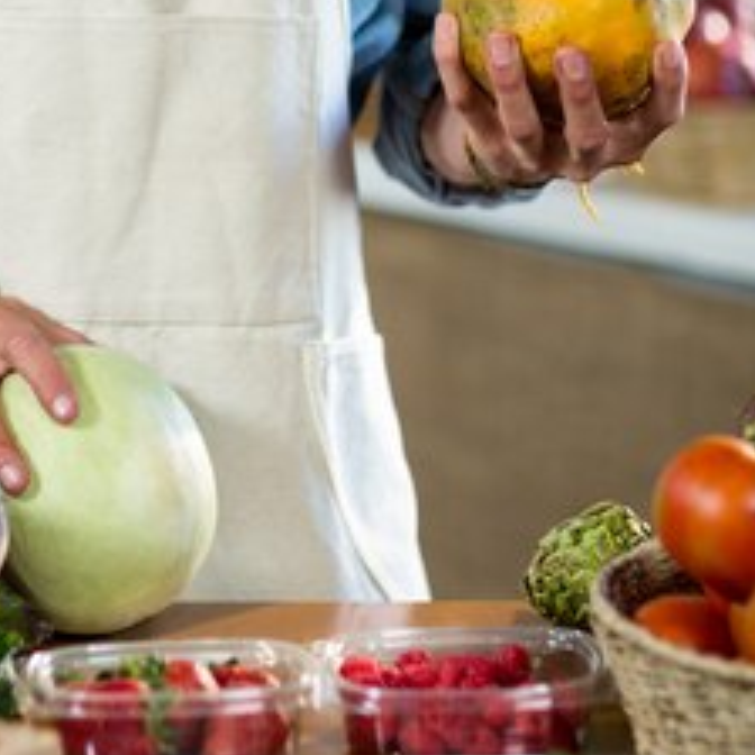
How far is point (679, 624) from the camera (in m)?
1.723
